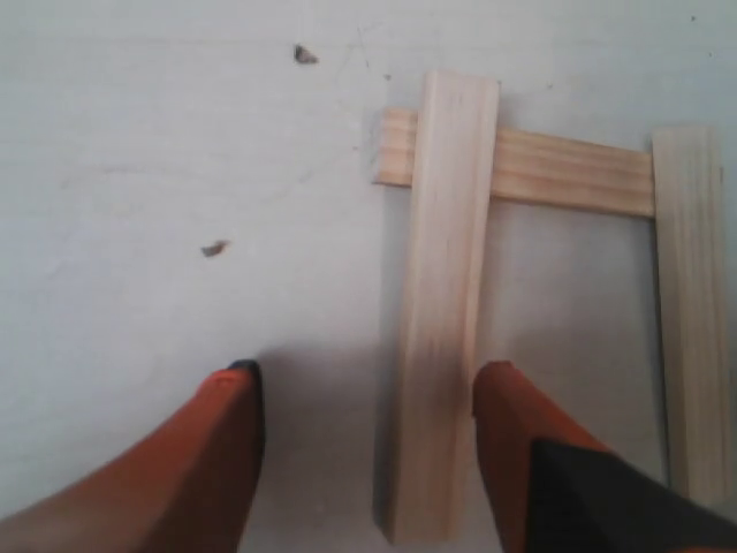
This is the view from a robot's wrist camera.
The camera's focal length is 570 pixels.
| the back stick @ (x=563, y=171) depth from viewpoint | 15.4 centimetres |
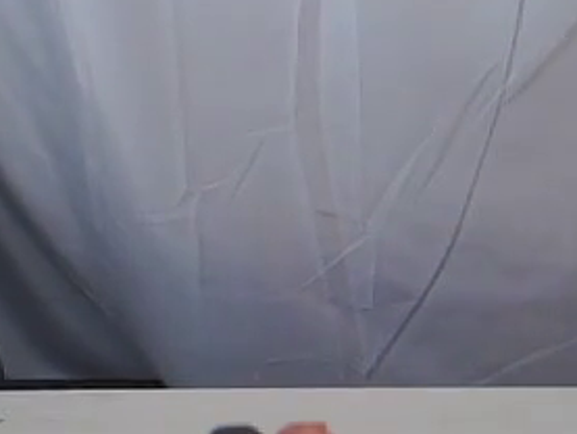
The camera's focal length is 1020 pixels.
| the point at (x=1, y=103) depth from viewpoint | 91.0 centimetres |
